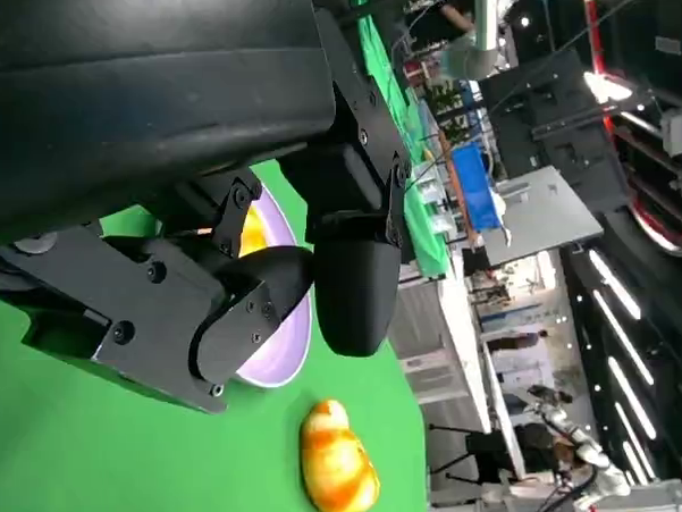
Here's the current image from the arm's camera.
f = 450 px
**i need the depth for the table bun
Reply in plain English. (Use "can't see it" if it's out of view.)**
The estimated depth of the table bun from the camera is 36 centimetres.

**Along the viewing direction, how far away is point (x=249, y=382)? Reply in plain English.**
Looking through the camera, point (x=249, y=382) is about 31 centimetres away.

